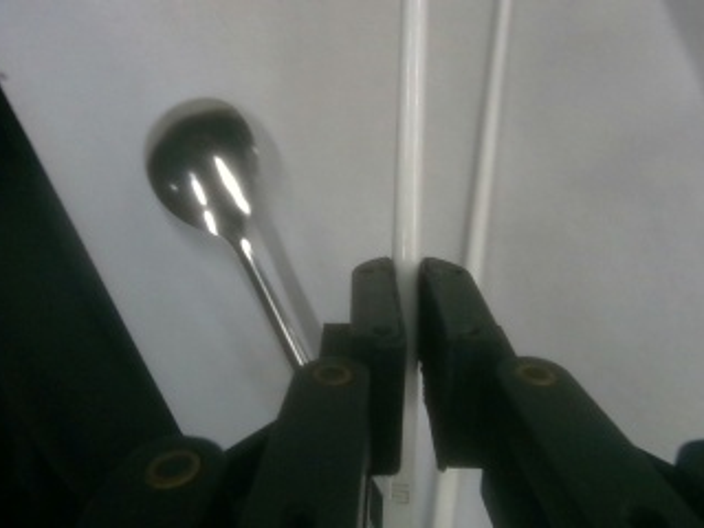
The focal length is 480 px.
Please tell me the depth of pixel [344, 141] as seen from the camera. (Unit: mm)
about 166mm
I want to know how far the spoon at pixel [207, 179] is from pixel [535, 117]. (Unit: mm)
about 114mm
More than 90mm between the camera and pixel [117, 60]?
yes
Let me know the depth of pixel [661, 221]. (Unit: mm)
about 166mm
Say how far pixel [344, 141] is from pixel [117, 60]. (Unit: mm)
about 83mm
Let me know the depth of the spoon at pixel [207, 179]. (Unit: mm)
about 154mm
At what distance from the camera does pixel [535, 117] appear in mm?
about 166mm
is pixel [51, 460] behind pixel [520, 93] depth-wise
yes
